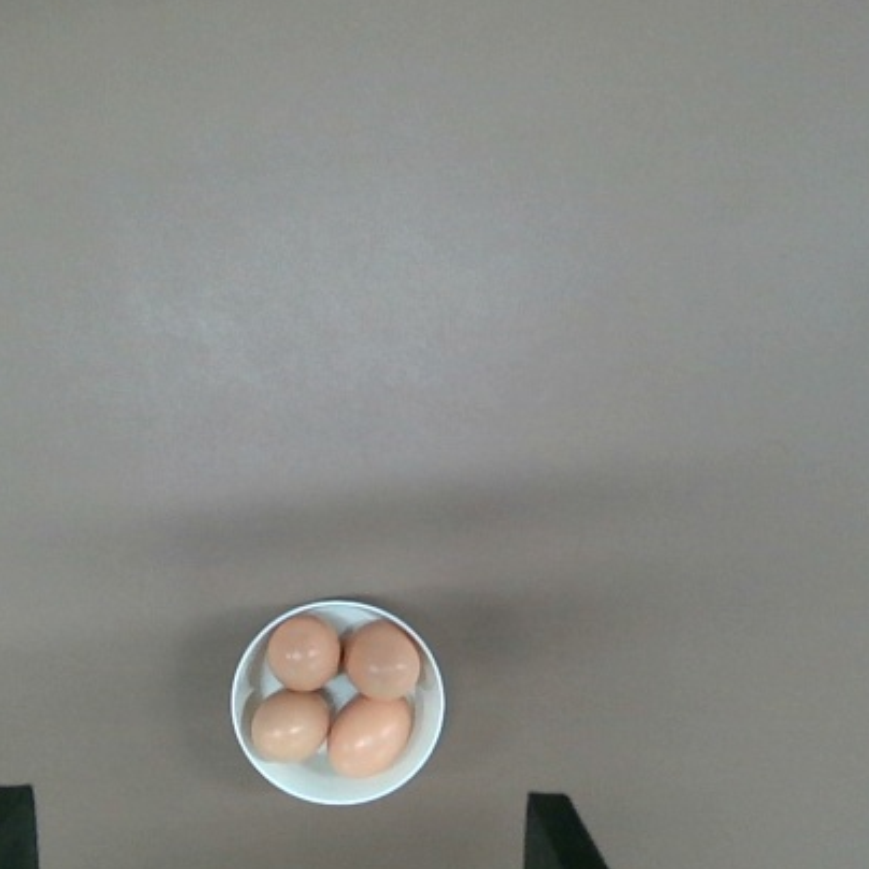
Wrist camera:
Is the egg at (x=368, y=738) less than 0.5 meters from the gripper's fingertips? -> Yes
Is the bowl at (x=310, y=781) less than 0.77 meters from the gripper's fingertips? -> Yes
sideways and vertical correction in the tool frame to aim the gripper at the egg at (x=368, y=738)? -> Right: 0.028 meters / down: 0.105 meters
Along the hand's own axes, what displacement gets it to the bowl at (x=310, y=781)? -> Left: 0.005 meters / down: 0.136 meters / forward: 0.306 meters
